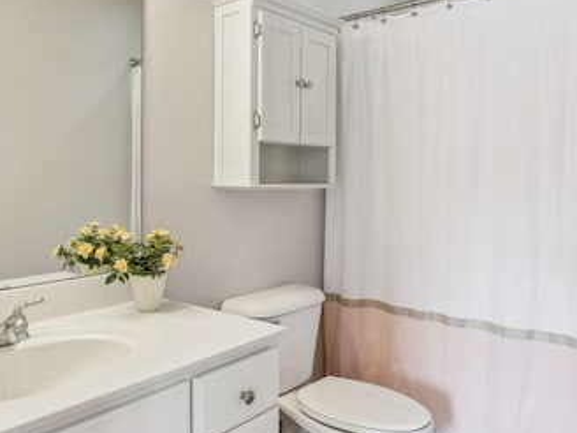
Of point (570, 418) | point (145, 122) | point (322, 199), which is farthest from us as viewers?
point (322, 199)

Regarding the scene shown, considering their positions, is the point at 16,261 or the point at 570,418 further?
the point at 570,418

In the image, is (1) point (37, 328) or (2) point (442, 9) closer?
(1) point (37, 328)

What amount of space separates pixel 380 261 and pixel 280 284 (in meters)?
0.44

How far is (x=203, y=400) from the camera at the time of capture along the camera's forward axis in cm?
117

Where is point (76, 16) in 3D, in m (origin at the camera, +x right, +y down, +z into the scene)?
(-0.63, -0.59, 1.44)

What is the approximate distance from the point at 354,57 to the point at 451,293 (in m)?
1.07

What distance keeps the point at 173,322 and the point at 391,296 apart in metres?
1.12

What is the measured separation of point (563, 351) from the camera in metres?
1.91

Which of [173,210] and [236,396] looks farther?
[173,210]

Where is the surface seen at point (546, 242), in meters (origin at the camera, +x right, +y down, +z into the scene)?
(0.90, 0.08, 1.93)

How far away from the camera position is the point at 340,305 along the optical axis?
2398mm

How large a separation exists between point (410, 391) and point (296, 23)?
61.0 inches

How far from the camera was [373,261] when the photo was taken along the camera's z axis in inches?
90.1

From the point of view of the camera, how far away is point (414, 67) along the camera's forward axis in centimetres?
214

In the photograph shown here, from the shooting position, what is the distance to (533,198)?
1.95 meters

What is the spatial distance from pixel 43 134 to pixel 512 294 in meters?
1.70

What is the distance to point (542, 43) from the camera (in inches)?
74.5

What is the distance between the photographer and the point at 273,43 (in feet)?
6.05

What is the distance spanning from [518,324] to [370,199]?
73 centimetres

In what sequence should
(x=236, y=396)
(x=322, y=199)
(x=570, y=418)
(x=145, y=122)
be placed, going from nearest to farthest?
1. (x=236, y=396)
2. (x=145, y=122)
3. (x=570, y=418)
4. (x=322, y=199)

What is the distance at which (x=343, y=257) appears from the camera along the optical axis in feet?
7.77

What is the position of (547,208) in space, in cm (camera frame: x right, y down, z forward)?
(90, -3, 192)
